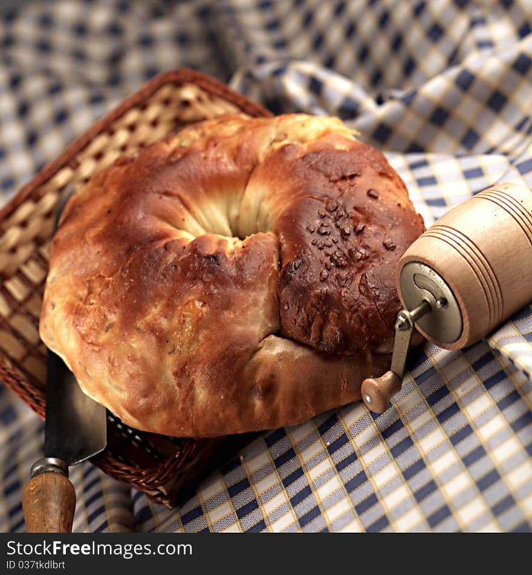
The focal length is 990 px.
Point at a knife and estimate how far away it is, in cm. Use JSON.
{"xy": [61, 448], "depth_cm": 60.8}
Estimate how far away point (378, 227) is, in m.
0.575
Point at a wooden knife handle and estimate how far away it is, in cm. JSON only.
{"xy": [49, 503], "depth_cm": 57.1}
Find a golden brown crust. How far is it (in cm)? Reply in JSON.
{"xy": [230, 290], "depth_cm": 56.8}
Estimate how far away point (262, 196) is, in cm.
61.9
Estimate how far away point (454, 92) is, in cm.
73.8
